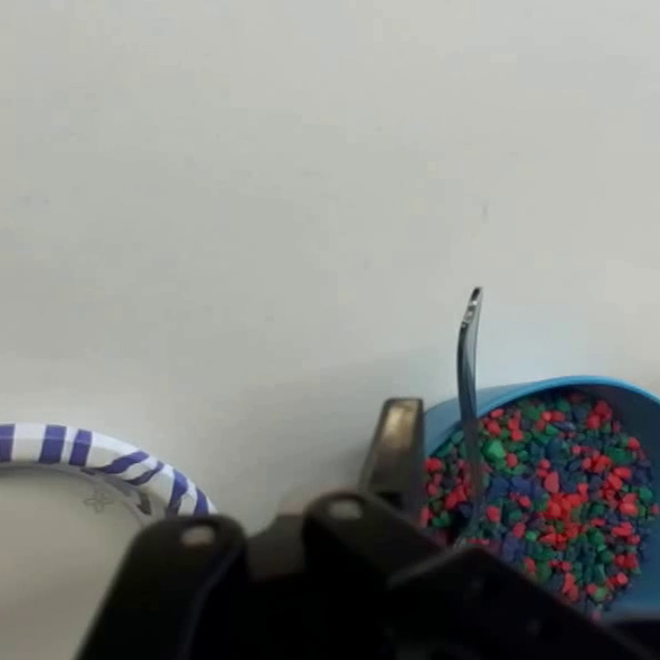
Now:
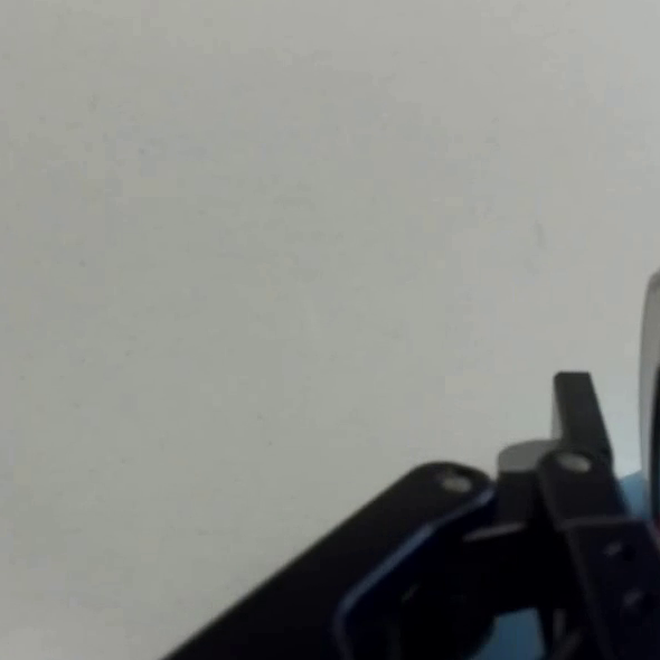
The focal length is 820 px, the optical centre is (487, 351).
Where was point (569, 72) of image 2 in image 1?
[533, 96]
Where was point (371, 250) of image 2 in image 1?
[358, 207]
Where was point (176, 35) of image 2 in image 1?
[249, 62]
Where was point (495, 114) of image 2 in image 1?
[466, 123]
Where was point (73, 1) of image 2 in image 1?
[189, 40]
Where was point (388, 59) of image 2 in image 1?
[391, 82]
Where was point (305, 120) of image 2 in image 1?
[326, 120]
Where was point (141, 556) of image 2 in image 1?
[186, 367]
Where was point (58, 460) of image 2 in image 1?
[147, 305]
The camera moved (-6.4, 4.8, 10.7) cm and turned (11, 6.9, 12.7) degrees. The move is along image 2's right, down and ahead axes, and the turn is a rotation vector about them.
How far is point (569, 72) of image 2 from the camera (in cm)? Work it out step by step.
In image 1: (533, 96)
Lens distortion: small
With the camera's turn undone = (533, 96) rotated by (-11, -6.9, -12.7) degrees = (397, 266)
Shift in y = 266 − 72 = 194 px
Pixels from centre = 266 − 351 = -85 px
Depth = (focal length × move down − pixels from centre × move ahead) / shift = (820 × 4.8 − (-85) × 10.7) / 194 = (3936 − (-909.5)) / 194 = 4845.5 / 194 = 25.0 cm
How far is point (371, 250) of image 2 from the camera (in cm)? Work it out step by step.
In image 1: (358, 207)
Lens distortion: small
With the camera's turn undone = (358, 207) rotated by (-11, -6.9, -12.7) degrees = (245, 406)
Shift in y = 406 − 250 = 156 px
Pixels from centre = 406 − 351 = 55 px
Depth = (focal length × move down − pixels from centre × move ahead) / shift = (820 × 4.8 − 55 × 10.7) / 156 = (3936 − 588.5) / 156 = 3347.5 / 156 = 21.5 cm
